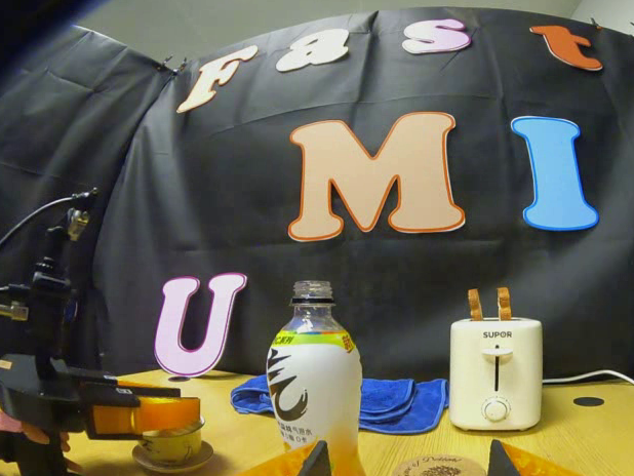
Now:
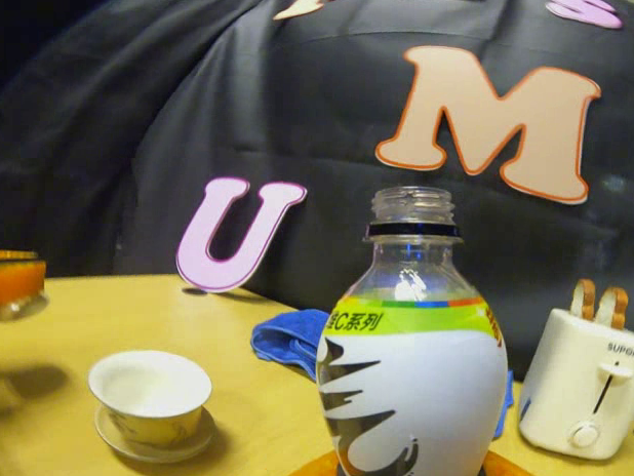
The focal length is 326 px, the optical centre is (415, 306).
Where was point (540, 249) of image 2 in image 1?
[439, 275]
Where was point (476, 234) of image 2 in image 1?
[383, 280]
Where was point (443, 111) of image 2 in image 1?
[331, 182]
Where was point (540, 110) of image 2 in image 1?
[407, 157]
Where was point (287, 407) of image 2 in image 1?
[266, 438]
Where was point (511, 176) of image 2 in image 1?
[398, 223]
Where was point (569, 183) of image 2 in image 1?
[447, 213]
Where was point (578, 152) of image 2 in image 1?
[447, 184]
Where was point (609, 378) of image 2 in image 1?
[496, 359]
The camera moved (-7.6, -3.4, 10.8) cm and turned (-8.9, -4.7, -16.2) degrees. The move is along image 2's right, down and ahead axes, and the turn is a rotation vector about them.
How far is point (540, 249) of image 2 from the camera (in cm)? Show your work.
Same point in image 1: (439, 275)
Lens distortion: too large to triangulate
Depth ≈ 49.2 cm
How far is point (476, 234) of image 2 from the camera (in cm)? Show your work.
Same point in image 1: (383, 280)
Lens distortion: too large to triangulate
Depth ≈ 51.5 cm
